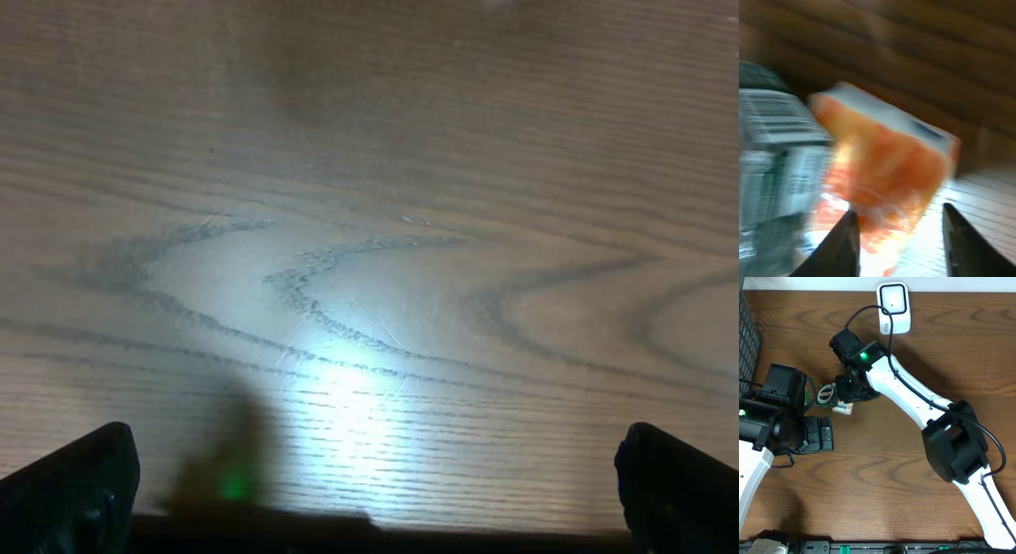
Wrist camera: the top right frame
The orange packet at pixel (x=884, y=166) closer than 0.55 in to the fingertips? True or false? False
